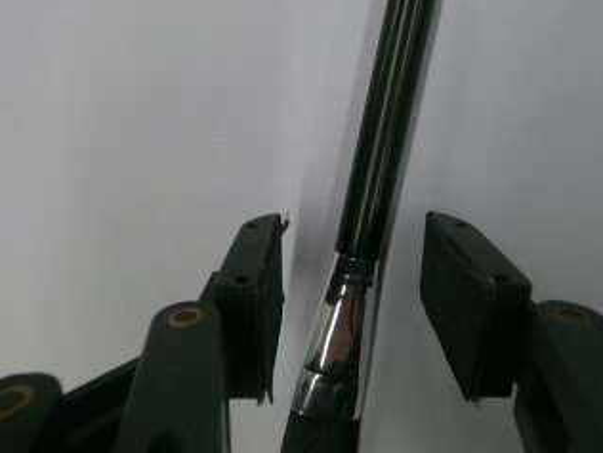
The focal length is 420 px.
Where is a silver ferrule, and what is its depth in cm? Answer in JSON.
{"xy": [332, 385], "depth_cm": 9.8}
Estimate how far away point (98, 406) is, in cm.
6.2
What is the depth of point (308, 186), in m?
0.12
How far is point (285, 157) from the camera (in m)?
0.12
